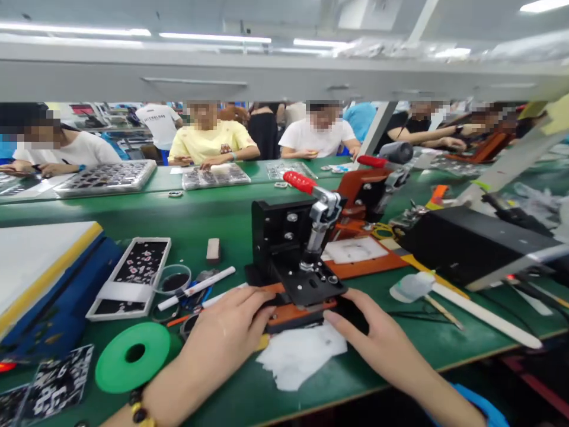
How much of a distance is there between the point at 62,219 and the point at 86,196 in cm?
15.8

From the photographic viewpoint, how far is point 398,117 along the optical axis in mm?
1294

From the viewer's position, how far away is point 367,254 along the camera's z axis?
42.2cm

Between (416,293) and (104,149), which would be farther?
(104,149)

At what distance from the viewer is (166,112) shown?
72.46 inches

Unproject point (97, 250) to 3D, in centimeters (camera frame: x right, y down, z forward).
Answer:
(-33.3, 8.8, 28.3)

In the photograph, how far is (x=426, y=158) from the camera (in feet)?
3.501

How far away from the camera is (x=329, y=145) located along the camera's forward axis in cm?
128.1

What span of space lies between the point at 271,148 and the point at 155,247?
203.3 cm

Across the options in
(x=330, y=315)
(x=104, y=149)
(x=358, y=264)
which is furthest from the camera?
(x=104, y=149)

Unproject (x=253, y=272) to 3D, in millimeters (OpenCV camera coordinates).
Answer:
(-60, 150, 347)

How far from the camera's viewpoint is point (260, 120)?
1868 mm

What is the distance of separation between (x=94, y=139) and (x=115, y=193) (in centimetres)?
48.1

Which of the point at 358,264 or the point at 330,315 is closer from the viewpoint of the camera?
the point at 330,315

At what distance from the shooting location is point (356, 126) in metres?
2.737

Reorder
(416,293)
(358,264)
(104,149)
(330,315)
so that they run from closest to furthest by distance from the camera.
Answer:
(330,315) → (416,293) → (358,264) → (104,149)

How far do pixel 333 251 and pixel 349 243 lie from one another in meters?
0.057

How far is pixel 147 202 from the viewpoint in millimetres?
604

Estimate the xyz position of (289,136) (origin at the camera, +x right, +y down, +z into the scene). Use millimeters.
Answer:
(24, -650, 1194)

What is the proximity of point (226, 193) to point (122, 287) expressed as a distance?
0.510 m

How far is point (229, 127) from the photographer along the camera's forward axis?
97.0 centimetres

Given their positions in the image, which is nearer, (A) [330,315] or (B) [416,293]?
(A) [330,315]

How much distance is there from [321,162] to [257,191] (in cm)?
58.7
